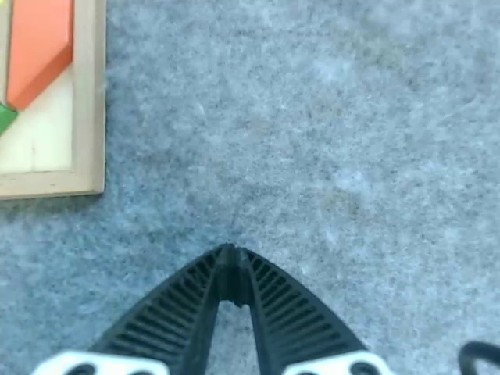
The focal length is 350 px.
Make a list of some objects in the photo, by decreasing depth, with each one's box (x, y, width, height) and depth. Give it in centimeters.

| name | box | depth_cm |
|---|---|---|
| wooden puzzle tray | [0, 0, 105, 199] | 14.7 |
| orange wooden block | [7, 0, 67, 110] | 14.3 |
| green wooden block | [0, 104, 17, 30] | 14.0 |

